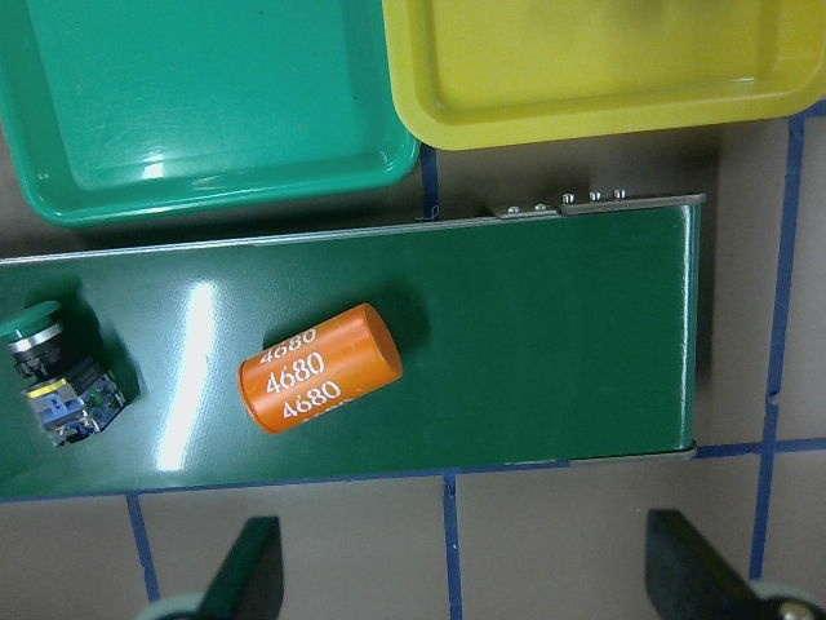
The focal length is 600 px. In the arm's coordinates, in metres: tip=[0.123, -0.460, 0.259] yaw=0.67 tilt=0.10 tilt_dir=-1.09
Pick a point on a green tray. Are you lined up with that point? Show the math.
Green tray: at (543, 330)
Where the gripper would land: (442, 339)
Gap right in the image ≈ 0.060 m
Gap up in the image ≈ 0.005 m
Image right, in the arm's axes = (cos(yaw), sin(yaw)) = (cos(0.67), sin(0.67)) = (0.784, 0.621)
Image up, in the arm's axes = (-sin(yaw), cos(yaw)) = (-0.621, 0.784)
Move = gap right × image right + gap up × image up = 0.060 × (0.784, 0.621) + 0.005 × (-0.621, 0.784) = (0.044, 0.041) m
Goal = tip + move = (0.123, -0.460) + (0.044, 0.041) = (0.167, -0.419) m
Distance to move = √(0.044² + 0.041²) = 0.060 m
Lined up (within 0.02 m)? 0.060 ≥ 0.02, so no
